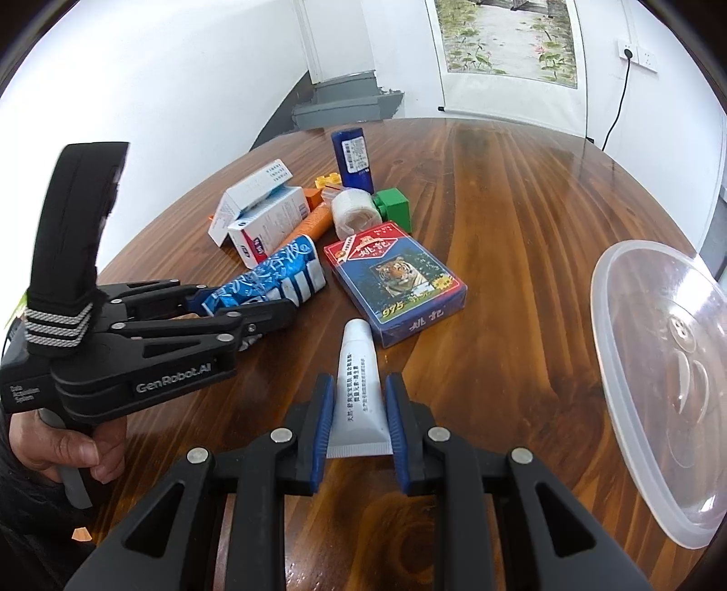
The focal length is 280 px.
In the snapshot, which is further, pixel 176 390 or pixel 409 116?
pixel 409 116

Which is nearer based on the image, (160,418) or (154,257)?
(160,418)

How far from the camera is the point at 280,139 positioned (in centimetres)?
75.5

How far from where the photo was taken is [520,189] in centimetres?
26.5

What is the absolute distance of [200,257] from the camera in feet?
0.952

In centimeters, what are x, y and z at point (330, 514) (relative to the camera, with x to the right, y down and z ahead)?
(-1.3, 9.2, 10.2)

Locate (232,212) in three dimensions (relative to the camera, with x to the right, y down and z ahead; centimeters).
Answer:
(-10.9, -8.5, 21.3)

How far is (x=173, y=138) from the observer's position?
3.839 ft

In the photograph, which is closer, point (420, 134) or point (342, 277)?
point (342, 277)

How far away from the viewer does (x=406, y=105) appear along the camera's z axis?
126.4 cm

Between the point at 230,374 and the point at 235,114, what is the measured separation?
79.11 inches

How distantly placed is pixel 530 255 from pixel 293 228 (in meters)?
0.208

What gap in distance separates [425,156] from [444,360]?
13.95 inches

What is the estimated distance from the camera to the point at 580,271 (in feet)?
0.550

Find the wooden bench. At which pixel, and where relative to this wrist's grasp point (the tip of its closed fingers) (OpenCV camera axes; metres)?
(523,191), offset (0.191, -0.175, 0.134)

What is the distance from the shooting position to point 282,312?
0.167 metres

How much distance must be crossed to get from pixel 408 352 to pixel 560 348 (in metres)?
0.094

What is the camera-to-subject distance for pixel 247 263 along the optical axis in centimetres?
23.7

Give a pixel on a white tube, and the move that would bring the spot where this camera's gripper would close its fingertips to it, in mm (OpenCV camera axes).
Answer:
[359, 387], offset (-1, -4, -15)
